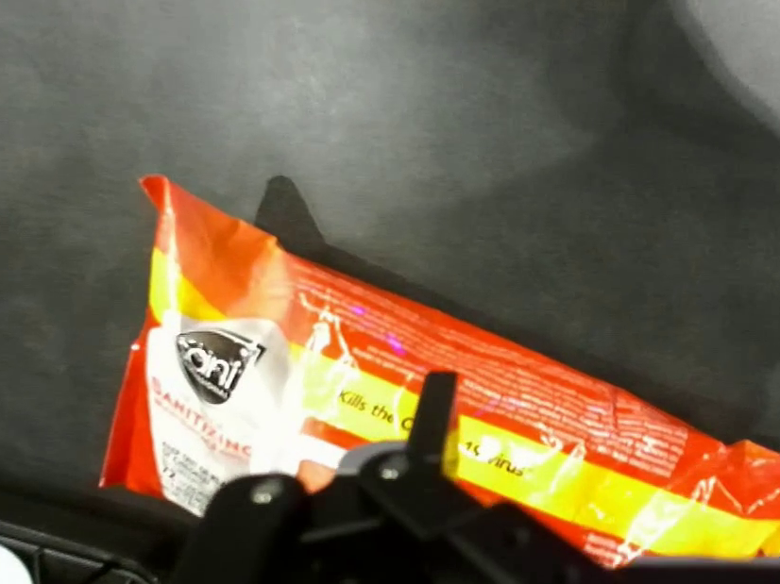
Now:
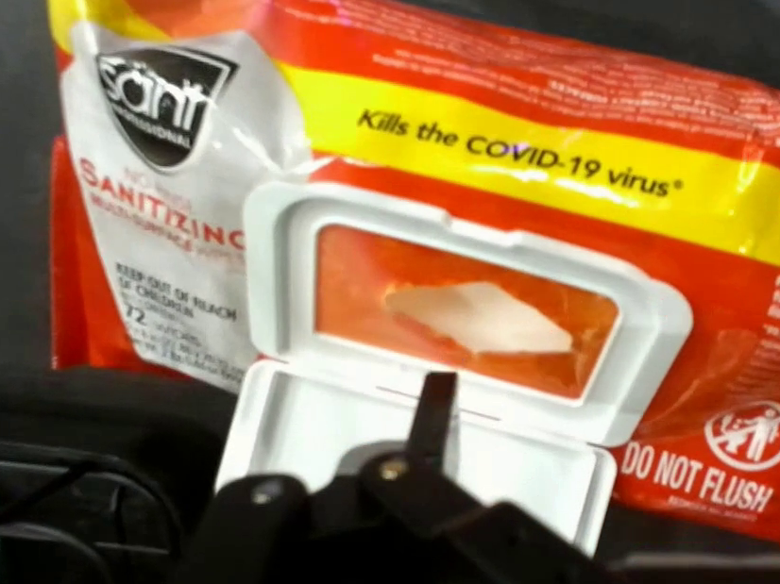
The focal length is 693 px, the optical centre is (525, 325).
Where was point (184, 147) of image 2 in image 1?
[223, 397]
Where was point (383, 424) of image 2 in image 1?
hidden
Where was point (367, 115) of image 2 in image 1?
[342, 393]
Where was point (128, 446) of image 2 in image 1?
[142, 554]
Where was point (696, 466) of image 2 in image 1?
out of view
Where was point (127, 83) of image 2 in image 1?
[194, 354]
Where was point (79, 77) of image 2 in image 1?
[163, 338]
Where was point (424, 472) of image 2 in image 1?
on the gripper
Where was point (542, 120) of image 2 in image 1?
hidden
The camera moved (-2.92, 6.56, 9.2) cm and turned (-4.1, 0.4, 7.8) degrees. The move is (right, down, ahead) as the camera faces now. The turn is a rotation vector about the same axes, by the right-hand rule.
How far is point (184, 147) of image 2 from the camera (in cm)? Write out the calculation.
Same point in image 1: (223, 397)
Lens distortion: small
Corrected for the turn = (223, 397) rotated by (4.1, -0.4, -7.8) degrees = (229, 388)
Shift in y = 388 - 147 = 241 px
Pixels from centre = 388 - 325 = 63 px
Depth = (focal length × move down - pixels from centre × move ahead) / shift = (693 × 6.56 - 63 × 9.2) / 241 = (4546.08 - 579.6) / 241 = 3966.48 / 241 = 16.5 cm
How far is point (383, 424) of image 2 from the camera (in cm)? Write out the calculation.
Same point in image 1: hidden, so can't triangulate
Estimated depth ≈ 20.0 cm
